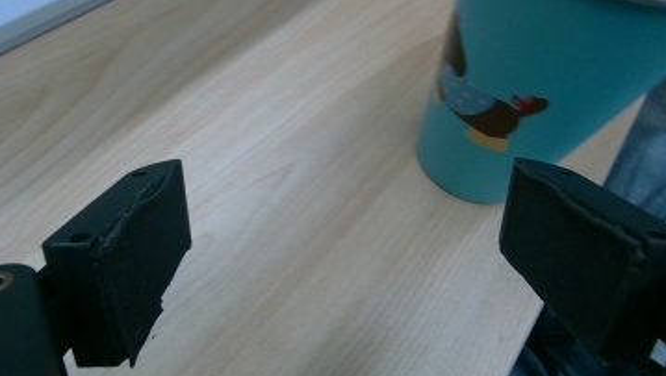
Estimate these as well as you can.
> Locate the cup and estimate the distance from the camera (inches).
(537,80), 5.1 inches
